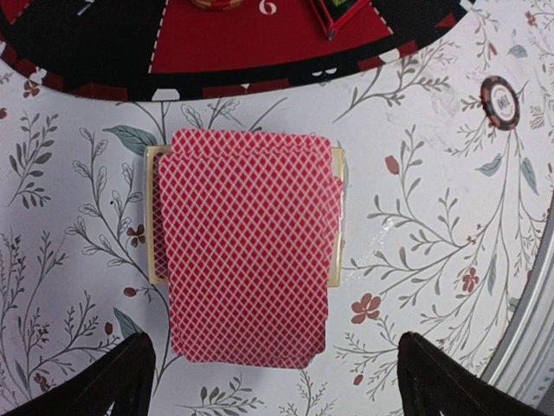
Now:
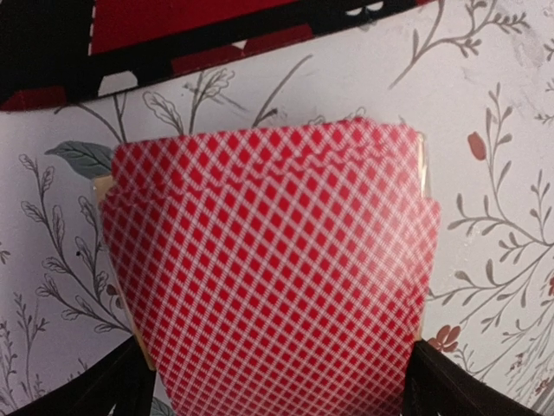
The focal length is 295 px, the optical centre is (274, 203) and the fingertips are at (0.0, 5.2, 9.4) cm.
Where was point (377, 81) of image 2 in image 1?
[325, 118]
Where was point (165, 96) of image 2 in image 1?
[195, 109]
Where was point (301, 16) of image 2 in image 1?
[284, 73]
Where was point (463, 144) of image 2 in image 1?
[381, 162]
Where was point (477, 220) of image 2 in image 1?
[390, 215]
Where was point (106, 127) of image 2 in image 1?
[153, 121]
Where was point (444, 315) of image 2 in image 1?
[366, 284]
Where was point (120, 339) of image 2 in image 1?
[126, 272]
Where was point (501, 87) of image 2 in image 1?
[416, 128]
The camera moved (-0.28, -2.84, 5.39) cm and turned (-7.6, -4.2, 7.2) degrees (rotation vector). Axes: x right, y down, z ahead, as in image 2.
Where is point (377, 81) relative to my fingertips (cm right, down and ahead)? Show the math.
Match in image 1: (325, 118)
Lens distortion: too large to triangulate
Depth by eye ≈ 8.5 cm
Right of the camera ≈ 3.3 cm
Down from the camera ≈ -3.9 cm
Offset = (right, down, depth) - fingertips = (3.3, -3.9, 8.5) - (0.0, 5.2, 9.4) = (3.3, -9.1, -0.9) cm
If I closed now, would that point be between the fingertips? no
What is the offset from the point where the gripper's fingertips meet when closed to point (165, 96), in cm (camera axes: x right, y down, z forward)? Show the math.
Match in image 1: (195, 109)
Lens distortion: large, but it has little effect on this depth
Corrected for the turn = (195, 109) rotated by (7.6, 4.2, -7.2) degrees = (200, 76)
Parallax in x = 200 - 165 = 35 px
Pixels from centre = 200 - 274 = -74 px
Depth = (focal length × move right - pixels from centre × move ahead) / parallax = (295 × (-0.28) - (-74) × 5.39) / 35 = (-82.6 - (-398.86)) / 35 = 316.26 / 35 = 9.0 cm
Right of the camera ≈ -3.7 cm
Down from the camera ≈ -3.6 cm
Offset = (right, down, depth) - fingertips = (-3.7, -3.6, 9.0) - (0.0, 5.2, 9.4) = (-3.7, -8.8, -0.4) cm
If I closed now, would that point be between the fingertips? no
